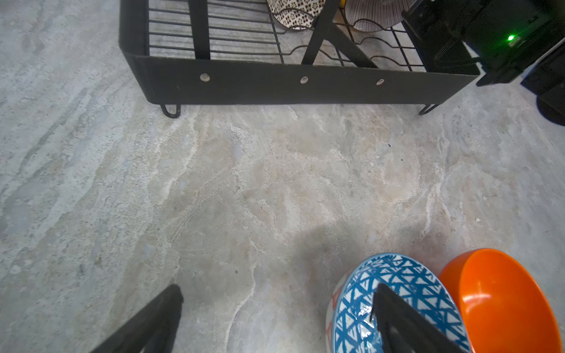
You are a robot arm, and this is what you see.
Your fingertips get to the orange bowl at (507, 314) if you move the hand 9.3 inches to the right, 4.6 inches down and 2.4 inches forward.
